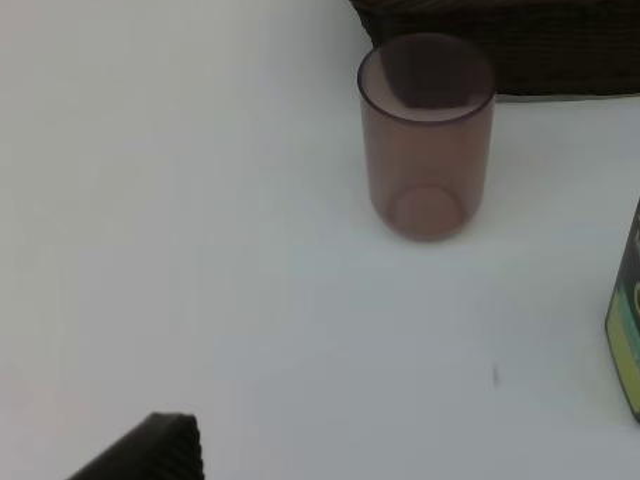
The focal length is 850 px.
How far are the pincers' tips from the mauve cup near x=428, y=85 in millimeters? Number only.
=> 331
